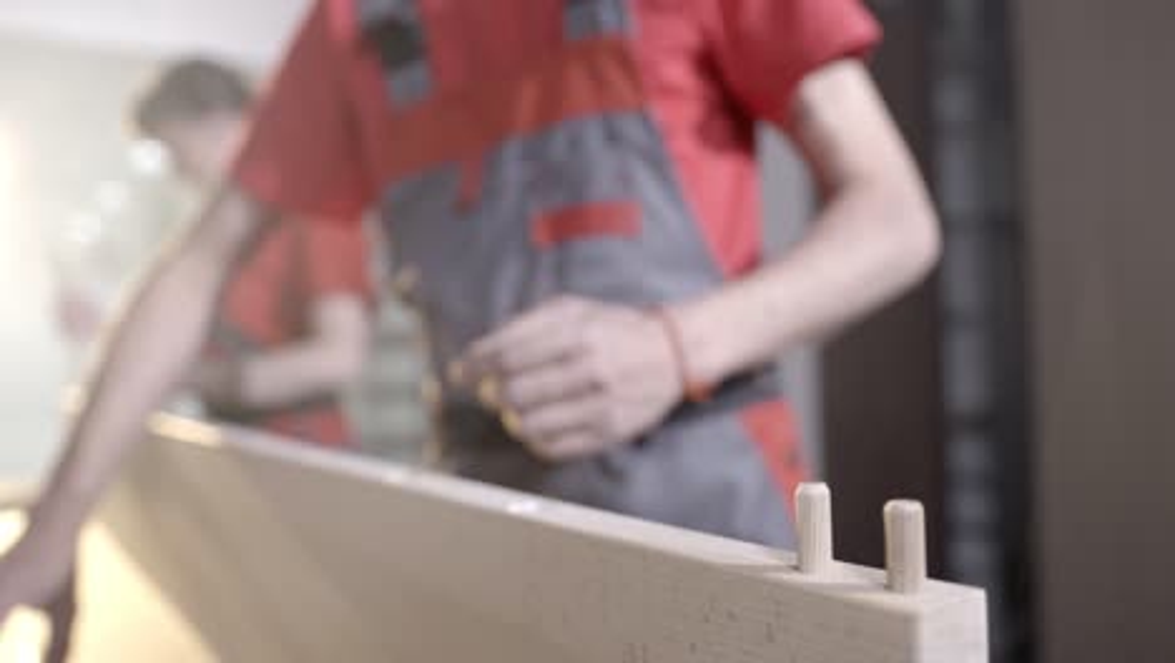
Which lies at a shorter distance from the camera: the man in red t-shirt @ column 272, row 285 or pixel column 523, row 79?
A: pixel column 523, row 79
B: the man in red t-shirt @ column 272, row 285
A
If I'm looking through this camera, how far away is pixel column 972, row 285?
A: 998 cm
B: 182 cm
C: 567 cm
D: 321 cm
B
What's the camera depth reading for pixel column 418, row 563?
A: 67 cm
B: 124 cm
B
